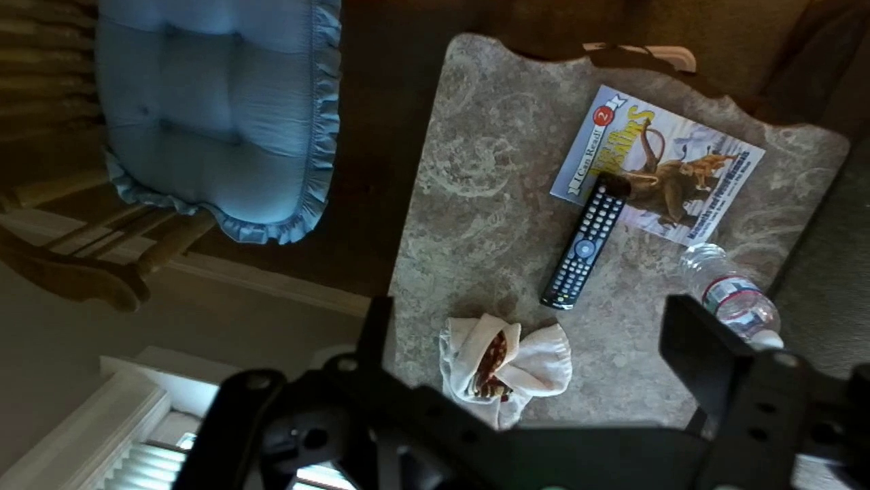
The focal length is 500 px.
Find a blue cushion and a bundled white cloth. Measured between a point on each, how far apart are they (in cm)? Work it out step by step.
Blue cushion: at (217, 109), depth ≈ 82.8 cm
Bundled white cloth: at (544, 361), depth ≈ 76.9 cm
Difference in the image plane ≈ 66.6 cm
Depth difference = 82.8 − 76.9 = 5.9 cm
Total distance = √(difference in the image plane² + depth difference²) = √(66.6² + 5.9²) = 66.9 cm
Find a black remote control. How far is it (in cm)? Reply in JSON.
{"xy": [584, 245], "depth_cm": 67.9}
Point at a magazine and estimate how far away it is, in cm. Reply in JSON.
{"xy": [659, 169], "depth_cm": 65.5}
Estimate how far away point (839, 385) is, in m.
0.11
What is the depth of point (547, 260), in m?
0.73
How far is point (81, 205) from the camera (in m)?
0.98
